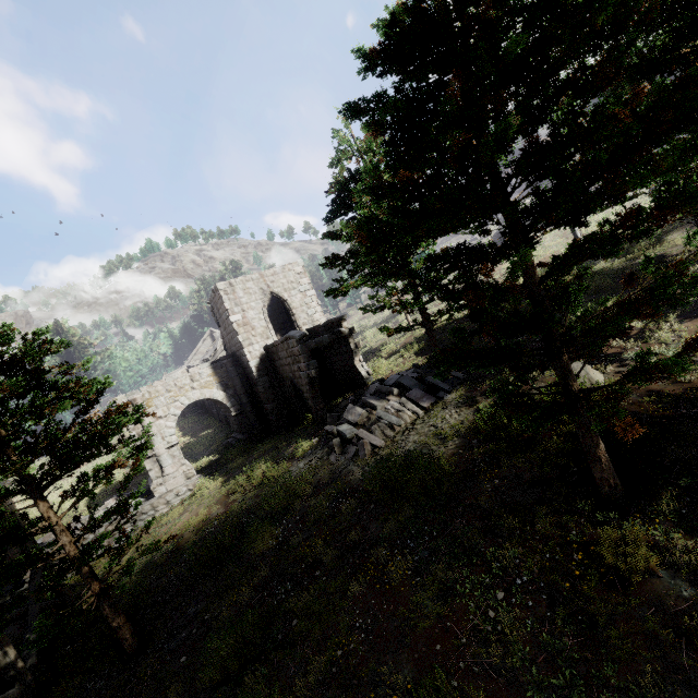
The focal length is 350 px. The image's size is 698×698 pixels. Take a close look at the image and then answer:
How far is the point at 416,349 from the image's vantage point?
20594 mm

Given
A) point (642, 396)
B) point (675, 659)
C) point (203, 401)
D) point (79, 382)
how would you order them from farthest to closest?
1. point (203, 401)
2. point (79, 382)
3. point (642, 396)
4. point (675, 659)

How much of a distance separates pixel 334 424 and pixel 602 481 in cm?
1124

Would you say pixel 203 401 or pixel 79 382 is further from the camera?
pixel 203 401

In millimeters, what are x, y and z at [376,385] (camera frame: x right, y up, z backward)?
(1234, -1621, -15484)

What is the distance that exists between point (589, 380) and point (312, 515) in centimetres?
860

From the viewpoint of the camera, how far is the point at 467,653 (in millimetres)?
4973

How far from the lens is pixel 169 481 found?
2012cm

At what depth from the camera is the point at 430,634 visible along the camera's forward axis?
544cm

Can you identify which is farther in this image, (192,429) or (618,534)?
(192,429)

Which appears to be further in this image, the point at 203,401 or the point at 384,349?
the point at 203,401

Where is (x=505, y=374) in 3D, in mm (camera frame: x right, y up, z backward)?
(5507, -902, -12281)

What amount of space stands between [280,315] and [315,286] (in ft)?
122

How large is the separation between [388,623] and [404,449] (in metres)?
5.44

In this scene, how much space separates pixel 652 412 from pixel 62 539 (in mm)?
14359

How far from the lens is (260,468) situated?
17219mm

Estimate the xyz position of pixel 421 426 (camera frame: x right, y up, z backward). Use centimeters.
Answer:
(248, -266, -1191)

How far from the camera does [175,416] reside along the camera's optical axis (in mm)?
21047

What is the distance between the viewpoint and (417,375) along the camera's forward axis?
14.5 m

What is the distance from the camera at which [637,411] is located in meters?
7.82

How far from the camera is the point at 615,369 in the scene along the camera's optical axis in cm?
980

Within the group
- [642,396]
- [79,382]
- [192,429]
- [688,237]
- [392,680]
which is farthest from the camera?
[192,429]

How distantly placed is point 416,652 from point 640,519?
4.09 m
